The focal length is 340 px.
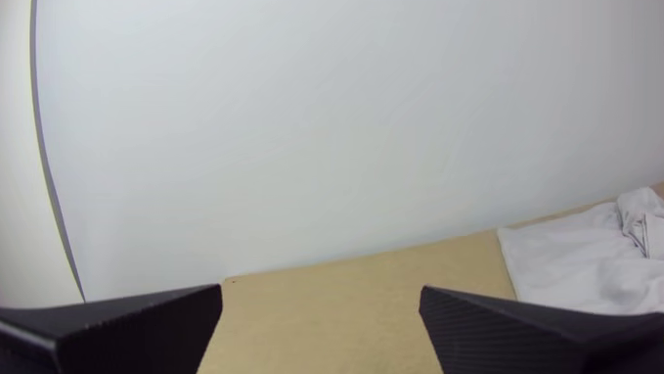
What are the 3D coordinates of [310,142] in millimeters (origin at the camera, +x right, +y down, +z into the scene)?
(-35, -73, 549)

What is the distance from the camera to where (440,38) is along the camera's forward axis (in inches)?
20.49

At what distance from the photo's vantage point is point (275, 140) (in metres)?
0.548

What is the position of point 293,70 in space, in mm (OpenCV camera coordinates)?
(-61, -191, 530)

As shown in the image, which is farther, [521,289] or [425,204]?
[425,204]

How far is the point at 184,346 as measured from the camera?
0.243ft

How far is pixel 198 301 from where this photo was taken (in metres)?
0.087

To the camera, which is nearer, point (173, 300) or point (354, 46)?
point (173, 300)

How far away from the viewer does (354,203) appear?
0.563m

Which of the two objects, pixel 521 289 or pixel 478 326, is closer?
pixel 478 326

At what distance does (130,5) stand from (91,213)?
0.429 metres

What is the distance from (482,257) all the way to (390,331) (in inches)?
8.12

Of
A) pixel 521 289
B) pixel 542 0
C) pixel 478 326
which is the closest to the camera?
pixel 478 326

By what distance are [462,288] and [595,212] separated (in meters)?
0.317

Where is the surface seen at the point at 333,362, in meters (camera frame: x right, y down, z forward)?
(0.003, 0.168, 0.294)

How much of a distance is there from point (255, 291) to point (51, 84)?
24.80 inches

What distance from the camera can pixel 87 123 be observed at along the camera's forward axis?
538mm

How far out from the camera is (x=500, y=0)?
1.654ft

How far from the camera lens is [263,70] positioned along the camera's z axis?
0.530m

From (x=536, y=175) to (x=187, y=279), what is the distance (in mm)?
689

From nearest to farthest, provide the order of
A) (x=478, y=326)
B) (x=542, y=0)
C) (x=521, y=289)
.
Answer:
(x=478, y=326), (x=521, y=289), (x=542, y=0)

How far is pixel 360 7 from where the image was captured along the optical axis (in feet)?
1.683

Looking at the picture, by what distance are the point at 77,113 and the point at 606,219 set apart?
998mm
